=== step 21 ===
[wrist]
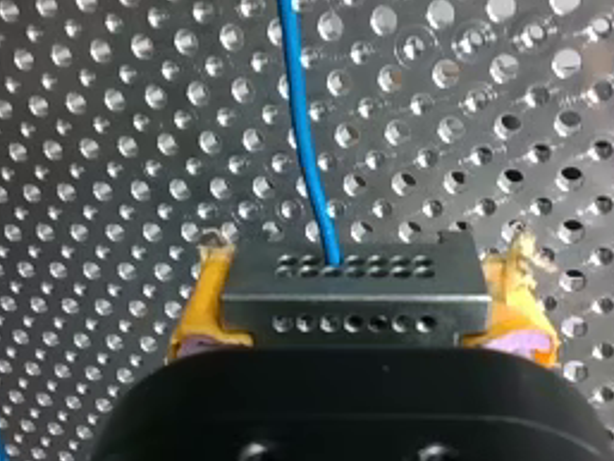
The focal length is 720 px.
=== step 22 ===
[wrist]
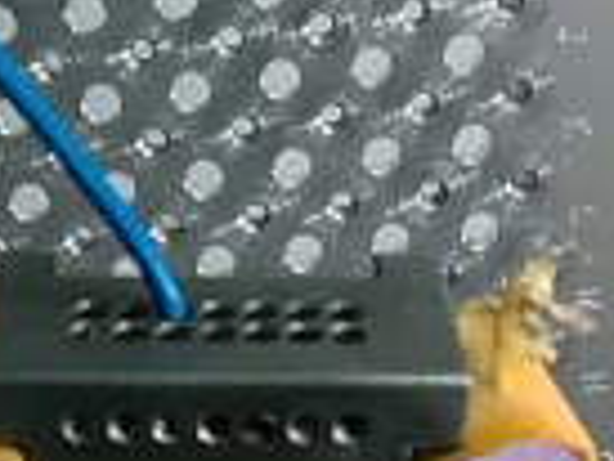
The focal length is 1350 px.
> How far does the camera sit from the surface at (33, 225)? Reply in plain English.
It's roughly 12.1in from the lens.
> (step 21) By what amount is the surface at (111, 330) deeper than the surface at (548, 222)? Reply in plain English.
Something like 4.3in.
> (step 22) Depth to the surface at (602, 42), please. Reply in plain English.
Roughly 12.7in.
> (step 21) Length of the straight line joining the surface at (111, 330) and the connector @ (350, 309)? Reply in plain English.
Best guess: 11.0in.
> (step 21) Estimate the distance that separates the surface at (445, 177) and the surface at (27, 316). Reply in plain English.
Around 9.4in.
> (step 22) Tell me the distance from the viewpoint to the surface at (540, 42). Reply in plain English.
I'd say 12.7in.
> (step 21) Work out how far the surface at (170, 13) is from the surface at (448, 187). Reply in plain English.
roughly 4.9in
